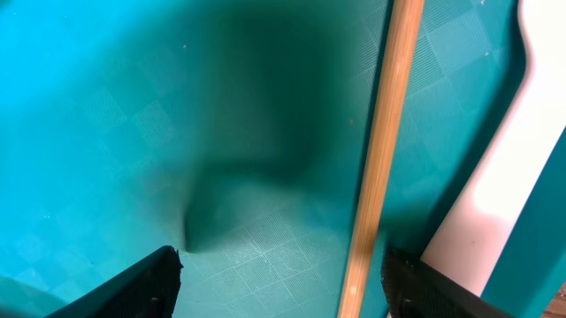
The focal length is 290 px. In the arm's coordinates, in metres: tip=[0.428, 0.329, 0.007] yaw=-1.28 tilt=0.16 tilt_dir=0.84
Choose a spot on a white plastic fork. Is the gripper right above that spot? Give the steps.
White plastic fork: pixel (506, 168)
Going straight down, the gripper lands at: (281, 251)
Offset right in the image ≈ 0.064 m
Offset up in the image ≈ 0.035 m
Image right, in the arm's axes = (cos(yaw), sin(yaw)) = (cos(-1.28), sin(-1.28)) = (0.287, -0.958)
Image up, in the arm's axes = (-sin(yaw), cos(yaw)) = (0.958, 0.287)
Move = offset right × image right + offset up × image up = 0.064 × (0.287, -0.958) + 0.035 × (0.958, 0.287) = (0.052, -0.051) m
Target = tip + move = (0.428, 0.329) + (0.052, -0.051) = (0.480, 0.278) m
Length of the move = √(0.052² + (-0.051)²) = 0.073 m
Lined up (within 0.02 m)? 0.073 ≥ 0.02, so no
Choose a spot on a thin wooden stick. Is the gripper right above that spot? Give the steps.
Thin wooden stick: pixel (383, 168)
Going straight down, the gripper lands at: (281, 251)
Offset right in the image ≈ 0.030 m
Offset up in the image ≈ 0.034 m
Image right, in the arm's axes = (cos(yaw), sin(yaw)) = (cos(-1.28), sin(-1.28)) = (0.287, -0.958)
Image up, in the arm's axes = (-sin(yaw), cos(yaw)) = (0.958, 0.287)
Move = offset right × image right + offset up × image up = 0.030 × (0.287, -0.958) + 0.034 × (0.958, 0.287) = (0.041, -0.019) m
Target = tip + move = (0.428, 0.329) + (0.041, -0.019) = (0.469, 0.310) m
Length of the move = √(0.041² + (-0.019)²) = 0.045 m
Lined up (within 0.02 m)? 0.045 ≥ 0.02, so no
